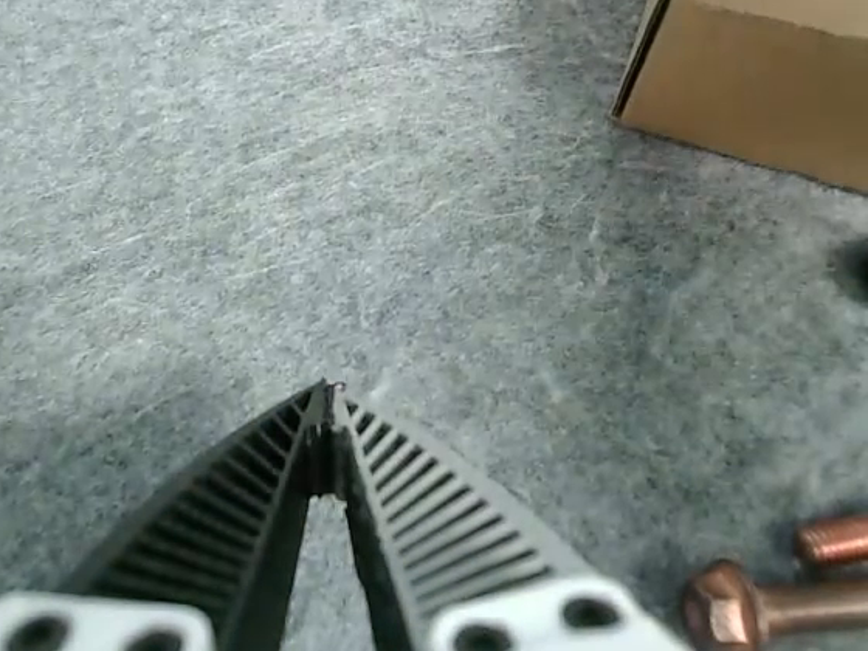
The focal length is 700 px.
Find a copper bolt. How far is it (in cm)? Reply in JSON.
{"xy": [732, 616], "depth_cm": 13.6}
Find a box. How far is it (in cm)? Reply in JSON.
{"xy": [749, 62], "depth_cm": 16.9}
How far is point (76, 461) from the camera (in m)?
0.17
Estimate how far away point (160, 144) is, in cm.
21.4
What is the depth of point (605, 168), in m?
0.20
